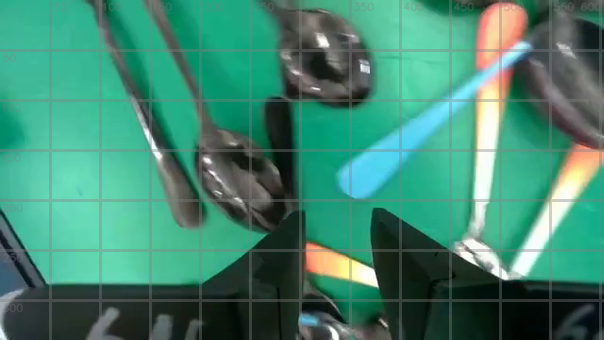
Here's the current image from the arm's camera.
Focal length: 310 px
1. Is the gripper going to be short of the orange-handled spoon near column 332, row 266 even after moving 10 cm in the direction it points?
No.
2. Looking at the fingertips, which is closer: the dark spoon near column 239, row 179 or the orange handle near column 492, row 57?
dark spoon
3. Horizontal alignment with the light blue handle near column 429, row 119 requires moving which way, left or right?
right
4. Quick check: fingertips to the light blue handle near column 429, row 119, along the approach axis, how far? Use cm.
6.6
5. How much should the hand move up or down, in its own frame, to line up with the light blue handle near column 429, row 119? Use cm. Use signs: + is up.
2.4
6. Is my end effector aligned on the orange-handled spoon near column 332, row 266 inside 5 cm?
No.
